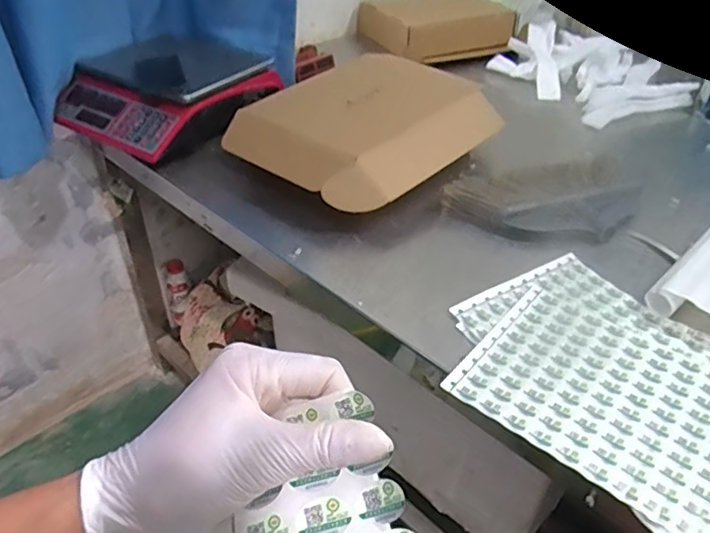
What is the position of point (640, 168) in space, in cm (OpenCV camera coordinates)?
(49.4, -16.9, 98.0)

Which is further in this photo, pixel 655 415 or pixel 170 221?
pixel 170 221

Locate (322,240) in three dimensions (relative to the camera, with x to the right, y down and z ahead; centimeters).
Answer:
(-4.5, -3.6, 80.2)

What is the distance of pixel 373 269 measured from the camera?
0.753 metres

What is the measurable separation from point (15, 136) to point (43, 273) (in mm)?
479

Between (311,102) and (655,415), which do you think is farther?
(311,102)

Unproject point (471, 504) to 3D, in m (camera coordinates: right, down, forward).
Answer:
(0.211, 0.431, 1.024)

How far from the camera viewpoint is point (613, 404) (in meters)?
0.568

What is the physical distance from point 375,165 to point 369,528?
2.043ft

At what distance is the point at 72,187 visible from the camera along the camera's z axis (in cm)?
121.9

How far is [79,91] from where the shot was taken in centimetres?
104.7

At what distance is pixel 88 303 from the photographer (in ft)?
4.505

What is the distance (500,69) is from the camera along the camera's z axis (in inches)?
52.44

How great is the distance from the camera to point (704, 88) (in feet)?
4.004

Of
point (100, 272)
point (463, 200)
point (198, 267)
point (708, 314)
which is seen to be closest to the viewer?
point (708, 314)

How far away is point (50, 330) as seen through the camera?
1331mm

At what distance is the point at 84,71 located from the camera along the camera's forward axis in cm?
103.6

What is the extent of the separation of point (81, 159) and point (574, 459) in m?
1.119

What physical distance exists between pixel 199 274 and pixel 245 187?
2.395ft

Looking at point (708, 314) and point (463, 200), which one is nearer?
point (708, 314)

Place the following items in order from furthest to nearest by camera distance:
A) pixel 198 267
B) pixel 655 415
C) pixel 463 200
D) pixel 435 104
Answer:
pixel 198 267, pixel 435 104, pixel 463 200, pixel 655 415

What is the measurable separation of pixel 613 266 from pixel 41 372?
4.181 feet

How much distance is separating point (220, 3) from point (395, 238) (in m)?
0.676
